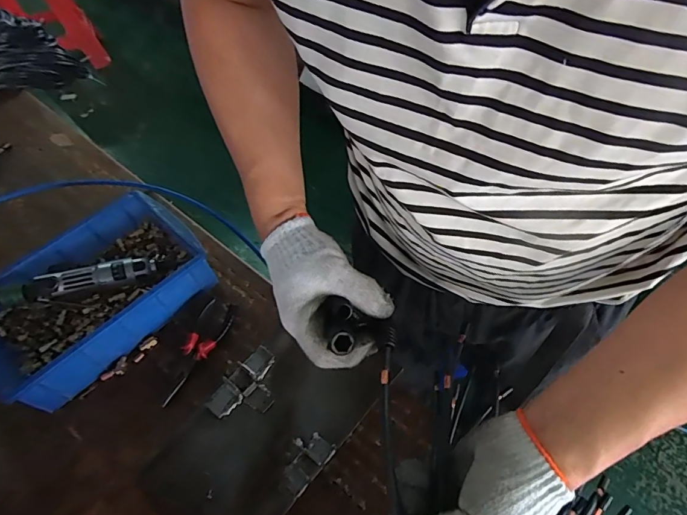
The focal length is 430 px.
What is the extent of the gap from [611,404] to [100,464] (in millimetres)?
573

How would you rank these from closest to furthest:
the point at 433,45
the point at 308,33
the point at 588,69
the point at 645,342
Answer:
the point at 588,69 < the point at 433,45 < the point at 308,33 < the point at 645,342

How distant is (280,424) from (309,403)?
44mm

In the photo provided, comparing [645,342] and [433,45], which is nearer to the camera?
[433,45]

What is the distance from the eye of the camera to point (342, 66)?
0.254 m

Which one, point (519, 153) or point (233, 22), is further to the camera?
point (233, 22)

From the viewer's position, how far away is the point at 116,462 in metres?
0.558

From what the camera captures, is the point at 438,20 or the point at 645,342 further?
the point at 645,342

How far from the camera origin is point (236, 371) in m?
0.606

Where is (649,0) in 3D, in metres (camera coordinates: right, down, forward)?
(0.115, -0.096, 0.151)

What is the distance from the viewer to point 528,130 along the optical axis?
0.713 feet

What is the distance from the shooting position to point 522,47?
192 millimetres

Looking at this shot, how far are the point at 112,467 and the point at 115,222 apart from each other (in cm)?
36.7

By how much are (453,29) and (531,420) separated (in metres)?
0.273

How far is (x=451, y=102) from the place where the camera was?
23.0cm

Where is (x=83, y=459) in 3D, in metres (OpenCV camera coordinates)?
(-0.314, 0.247, 0.564)

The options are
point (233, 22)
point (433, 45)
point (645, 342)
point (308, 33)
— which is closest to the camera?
point (433, 45)

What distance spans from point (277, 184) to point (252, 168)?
0.087 feet

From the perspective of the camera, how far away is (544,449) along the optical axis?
29.0cm

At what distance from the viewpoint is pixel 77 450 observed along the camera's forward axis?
0.572 metres

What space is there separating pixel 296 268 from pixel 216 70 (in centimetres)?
19.1

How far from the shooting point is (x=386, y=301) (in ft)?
1.242

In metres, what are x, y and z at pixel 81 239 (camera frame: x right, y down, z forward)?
(-0.394, -0.028, 0.705)
